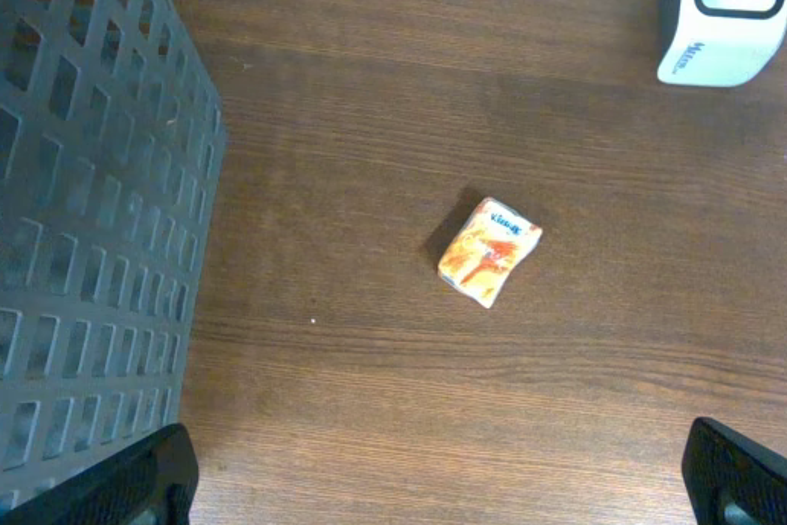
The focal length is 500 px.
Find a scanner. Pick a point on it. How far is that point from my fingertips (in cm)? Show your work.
Where the fingertips would meet: pixel (438, 450), depth: about 9.5 cm
Scanner: pixel (723, 35), depth: about 40.5 cm
Forward = object depth - fingertip depth = 40.5 - 9.5 = 31.0 cm
Right of the fingertips: about 23.2 cm
Down from the fingertips: about -23.1 cm
Straight-line distance = sqrt(forward^2 + right^2 + down^2) = sqrt(31.0^2 + 23.2^2 + (-23.1)^2) = 45.1 cm
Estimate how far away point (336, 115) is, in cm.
44.5
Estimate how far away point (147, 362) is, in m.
0.324
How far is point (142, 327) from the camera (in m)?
0.314
